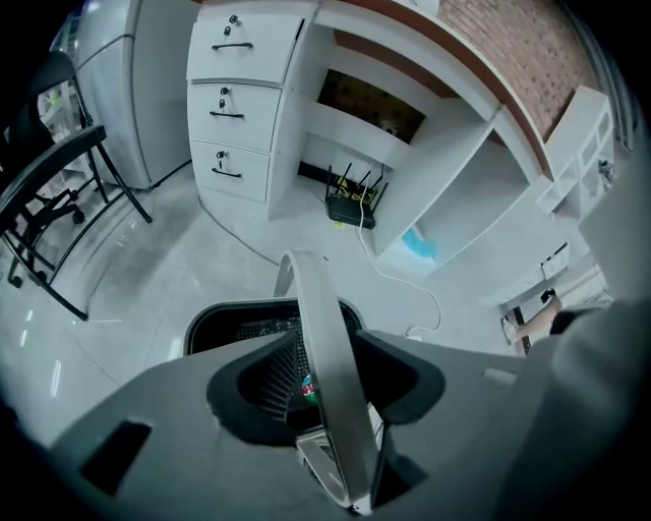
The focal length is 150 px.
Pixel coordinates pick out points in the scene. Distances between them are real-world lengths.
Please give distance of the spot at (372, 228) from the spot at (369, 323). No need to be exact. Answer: 20in.
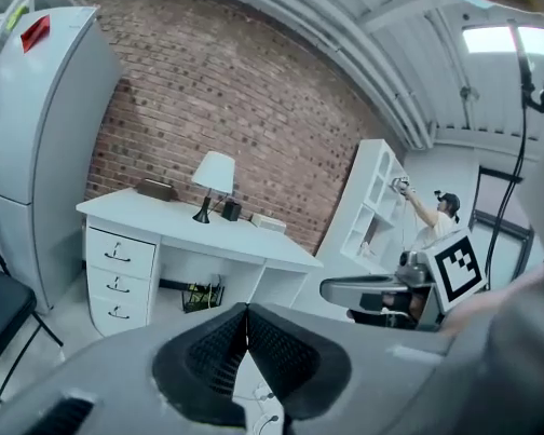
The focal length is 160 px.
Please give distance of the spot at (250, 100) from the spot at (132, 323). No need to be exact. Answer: 65in.
